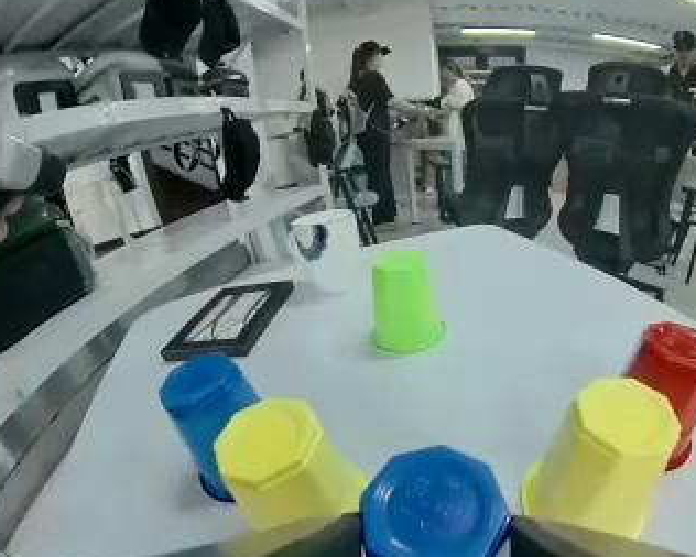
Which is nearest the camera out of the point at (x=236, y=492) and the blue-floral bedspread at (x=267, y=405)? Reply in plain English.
I don't see the blue-floral bedspread anywhere in the frame.

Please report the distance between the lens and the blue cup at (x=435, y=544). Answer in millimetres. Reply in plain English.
The blue cup at (x=435, y=544) is at a depth of 74 millimetres.

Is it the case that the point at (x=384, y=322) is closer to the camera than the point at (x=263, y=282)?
yes

